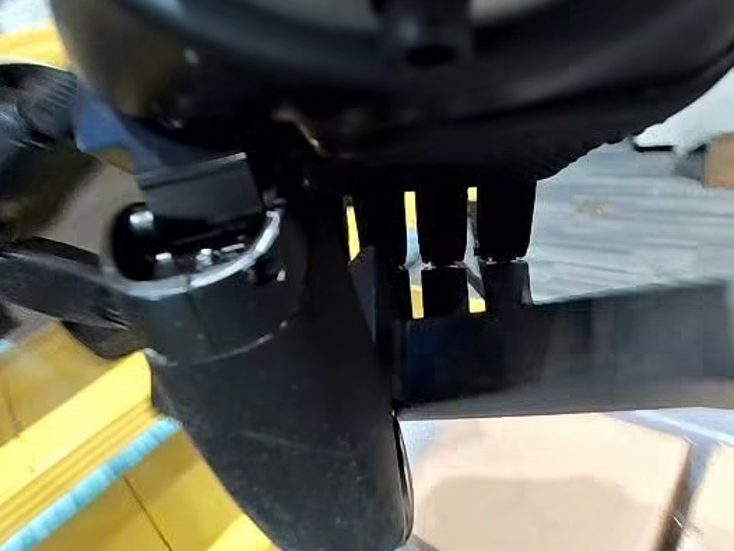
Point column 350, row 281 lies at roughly 8.3cm from the camera.
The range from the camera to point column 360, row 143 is 6.8cm.
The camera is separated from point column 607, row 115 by 6.9cm.
